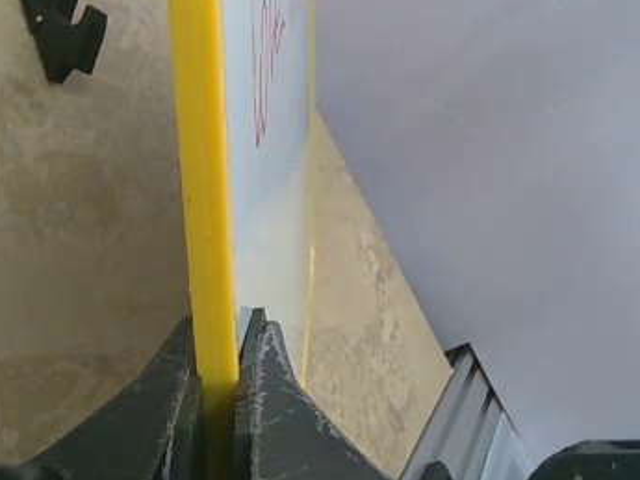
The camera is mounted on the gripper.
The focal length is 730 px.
<question>Distance from the surface at (x=101, y=286) to the surface at (x=468, y=328)? In cm, please.</question>
<answer>44.6 cm</answer>
<question>Is the surface at (x=555, y=241) further back in the scene than the surface at (x=123, y=347)?</question>
<answer>Yes</answer>
<question>The surface at (x=101, y=286): more than 24 cm from the lens or not?</question>
<answer>Yes</answer>
<question>What is the depth value of the surface at (x=635, y=28)? In cm, please.</question>
<answer>58.0 cm</answer>
<question>Compute the norm of the vector from the surface at (x=147, y=212) to the surface at (x=635, y=28). In cm, please.</question>
<answer>42.8 cm</answer>
<question>Need depth of the surface at (x=383, y=36) from the camera. In cm, please.</question>
<answer>64.5 cm</answer>
<question>Can you measure the surface at (x=383, y=36) to the surface at (x=123, y=347)? In cm, please.</question>
<answer>43.2 cm</answer>
